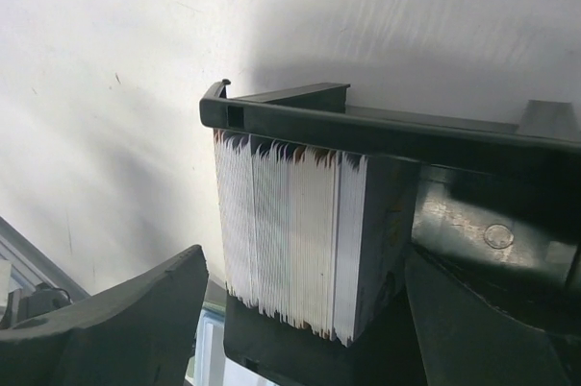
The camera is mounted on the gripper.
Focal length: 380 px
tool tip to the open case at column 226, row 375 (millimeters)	200
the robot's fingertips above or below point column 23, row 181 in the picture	below
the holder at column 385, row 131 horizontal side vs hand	right
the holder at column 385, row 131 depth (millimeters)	104
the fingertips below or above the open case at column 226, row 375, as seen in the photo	above
